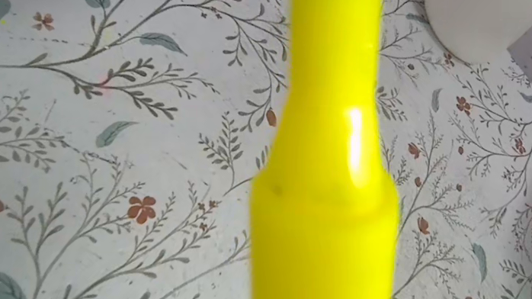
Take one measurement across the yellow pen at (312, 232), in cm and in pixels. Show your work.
Physical size ≈ 1.5 cm
Endpoints: (251, 232), (396, 232)
Apparent size = 396 − 251 = 145 px
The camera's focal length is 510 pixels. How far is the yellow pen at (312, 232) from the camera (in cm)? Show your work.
Distance = focal length × physical size / apparent size = 510 × 1.5 / 145 = 5.3 cm
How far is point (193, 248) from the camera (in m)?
0.255
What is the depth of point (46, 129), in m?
0.239
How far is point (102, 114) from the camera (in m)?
0.258
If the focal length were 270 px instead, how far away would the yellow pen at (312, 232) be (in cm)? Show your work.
Distance = focal length × physical size / apparent size = 270 × 1.5 / 145 = 2.8 cm
